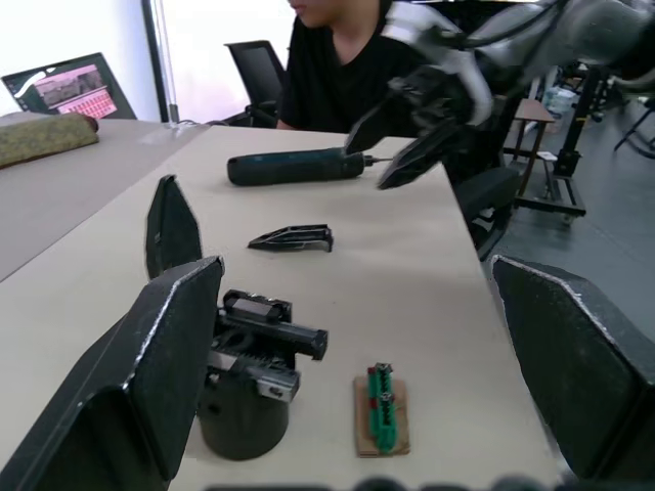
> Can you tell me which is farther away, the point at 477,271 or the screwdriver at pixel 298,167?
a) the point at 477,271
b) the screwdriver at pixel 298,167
b)
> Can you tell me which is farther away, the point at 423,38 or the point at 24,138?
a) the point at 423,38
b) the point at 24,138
b)
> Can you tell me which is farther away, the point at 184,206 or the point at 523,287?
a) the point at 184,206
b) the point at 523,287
a)
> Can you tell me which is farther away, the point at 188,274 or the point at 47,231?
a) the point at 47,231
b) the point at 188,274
a)
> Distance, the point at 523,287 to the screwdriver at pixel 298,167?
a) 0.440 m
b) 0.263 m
a)
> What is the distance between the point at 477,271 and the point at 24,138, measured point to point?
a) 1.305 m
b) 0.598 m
b)
